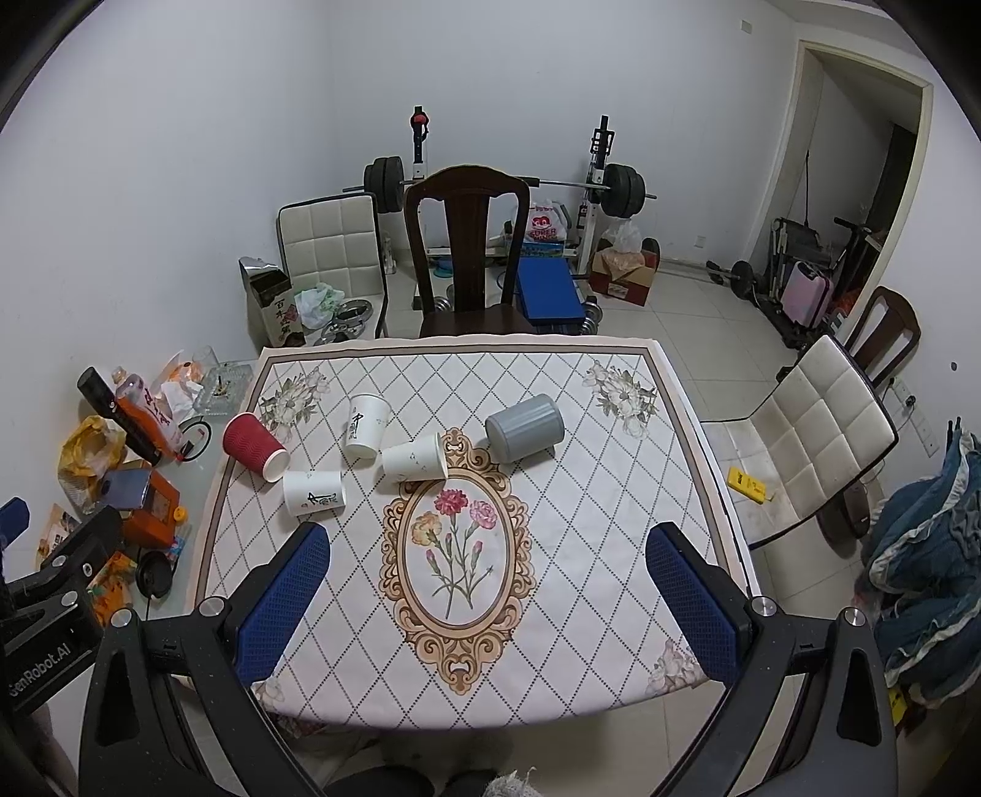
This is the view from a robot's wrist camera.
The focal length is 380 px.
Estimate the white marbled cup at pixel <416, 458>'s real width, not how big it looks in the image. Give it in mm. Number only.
59
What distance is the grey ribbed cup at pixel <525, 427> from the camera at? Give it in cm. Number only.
56.1
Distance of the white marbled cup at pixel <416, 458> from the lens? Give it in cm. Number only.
53.8
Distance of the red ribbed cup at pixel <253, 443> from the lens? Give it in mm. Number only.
530
